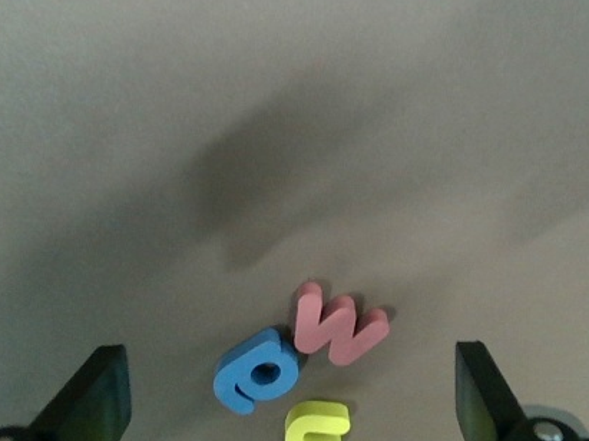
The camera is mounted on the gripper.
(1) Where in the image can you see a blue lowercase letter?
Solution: (257,370)
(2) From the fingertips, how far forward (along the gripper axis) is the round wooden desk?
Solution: Not found
